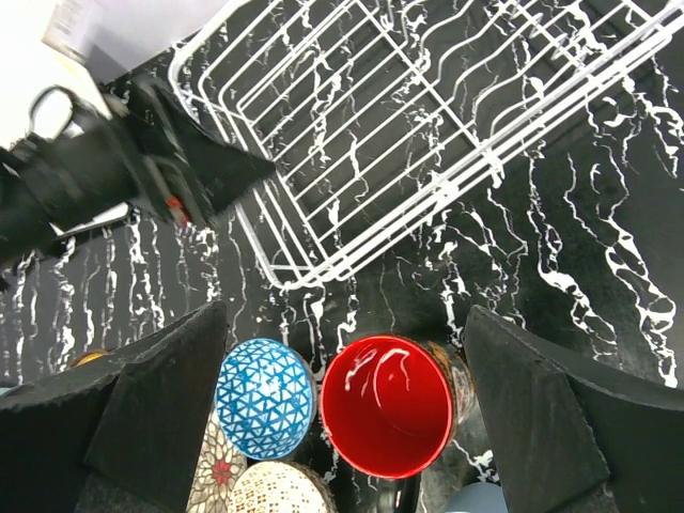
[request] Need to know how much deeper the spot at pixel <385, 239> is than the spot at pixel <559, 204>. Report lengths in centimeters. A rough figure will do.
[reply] 7cm
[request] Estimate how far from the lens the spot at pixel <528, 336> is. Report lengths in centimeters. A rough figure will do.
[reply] 11cm
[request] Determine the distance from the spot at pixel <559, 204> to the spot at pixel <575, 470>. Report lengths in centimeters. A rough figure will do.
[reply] 35cm
